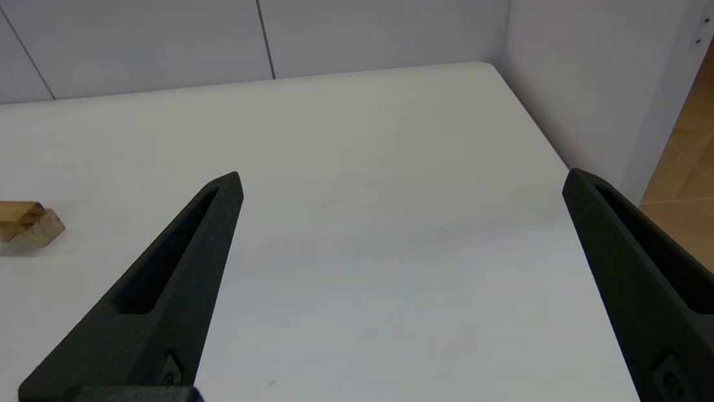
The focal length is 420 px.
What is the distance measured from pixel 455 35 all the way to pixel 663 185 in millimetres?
1424

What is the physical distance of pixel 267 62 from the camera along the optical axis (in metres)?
0.685

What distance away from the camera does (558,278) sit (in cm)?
32.8

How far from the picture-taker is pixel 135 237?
0.413 metres

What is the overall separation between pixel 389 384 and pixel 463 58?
1.868 feet

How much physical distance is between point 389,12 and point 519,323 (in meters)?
0.514

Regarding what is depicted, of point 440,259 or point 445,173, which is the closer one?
point 440,259

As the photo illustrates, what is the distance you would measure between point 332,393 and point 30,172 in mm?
503

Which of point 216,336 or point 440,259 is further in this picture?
point 440,259

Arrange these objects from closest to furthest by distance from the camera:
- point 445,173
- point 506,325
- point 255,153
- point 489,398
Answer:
point 489,398 < point 506,325 < point 445,173 < point 255,153

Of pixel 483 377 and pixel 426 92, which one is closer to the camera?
pixel 483 377

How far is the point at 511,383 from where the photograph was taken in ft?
0.868

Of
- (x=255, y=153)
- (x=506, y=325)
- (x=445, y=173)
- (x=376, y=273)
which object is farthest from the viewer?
(x=255, y=153)

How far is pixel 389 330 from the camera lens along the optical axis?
0.304 m

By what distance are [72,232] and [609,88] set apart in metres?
0.539

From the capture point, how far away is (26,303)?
35.7 centimetres

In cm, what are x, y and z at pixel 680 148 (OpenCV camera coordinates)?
(140.8, -22.8, 178.0)

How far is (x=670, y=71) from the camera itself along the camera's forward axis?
0.963 feet

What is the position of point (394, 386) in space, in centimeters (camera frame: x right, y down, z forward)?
(2.4, 12.0, 27.1)

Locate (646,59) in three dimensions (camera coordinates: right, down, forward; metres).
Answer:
(0.221, -0.108, 0.313)

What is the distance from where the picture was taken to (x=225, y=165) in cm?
50.5

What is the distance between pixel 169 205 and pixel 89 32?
39.4 cm

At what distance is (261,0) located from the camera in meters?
0.625
